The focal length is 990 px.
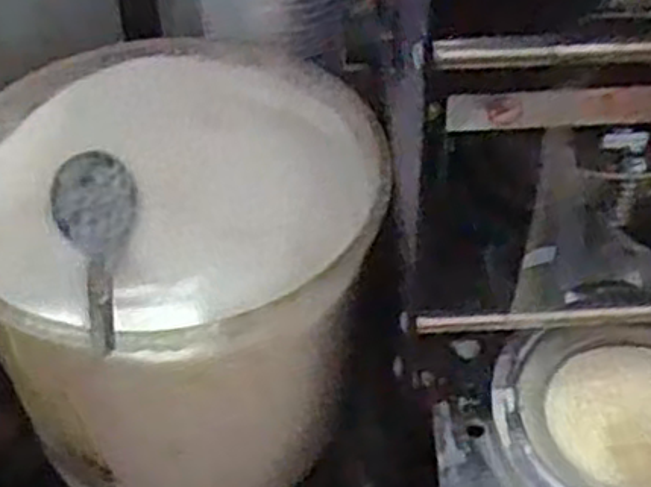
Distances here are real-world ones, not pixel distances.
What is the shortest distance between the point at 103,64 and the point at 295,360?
0.206 meters

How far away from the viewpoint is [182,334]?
1.282 ft

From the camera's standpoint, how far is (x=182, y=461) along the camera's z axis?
1.532ft

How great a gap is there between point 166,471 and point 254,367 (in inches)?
3.19

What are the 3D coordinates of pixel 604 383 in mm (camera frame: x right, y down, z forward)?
(120, 60, 428)

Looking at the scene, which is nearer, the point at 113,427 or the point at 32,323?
the point at 32,323

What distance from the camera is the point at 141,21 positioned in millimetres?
664

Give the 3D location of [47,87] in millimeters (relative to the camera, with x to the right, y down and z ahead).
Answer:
(-149, -84, 524)

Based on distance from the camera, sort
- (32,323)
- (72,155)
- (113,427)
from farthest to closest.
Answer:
(72,155), (113,427), (32,323)

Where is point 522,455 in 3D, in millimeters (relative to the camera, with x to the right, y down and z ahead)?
(79, 85, 401)

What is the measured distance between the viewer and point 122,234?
479 mm

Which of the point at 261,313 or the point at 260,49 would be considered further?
the point at 260,49

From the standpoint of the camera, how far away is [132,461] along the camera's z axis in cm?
46.5

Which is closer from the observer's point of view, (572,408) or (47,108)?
(572,408)

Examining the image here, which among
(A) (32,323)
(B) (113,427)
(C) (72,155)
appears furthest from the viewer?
(C) (72,155)

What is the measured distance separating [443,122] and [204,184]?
143 mm

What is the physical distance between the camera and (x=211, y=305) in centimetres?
42.4

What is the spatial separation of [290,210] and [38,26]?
427 millimetres

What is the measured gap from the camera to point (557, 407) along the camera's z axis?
422 mm

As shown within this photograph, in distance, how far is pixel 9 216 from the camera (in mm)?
477

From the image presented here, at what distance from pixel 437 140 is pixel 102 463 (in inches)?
8.89

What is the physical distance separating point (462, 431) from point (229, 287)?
0.118m

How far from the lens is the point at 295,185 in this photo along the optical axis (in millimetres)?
488
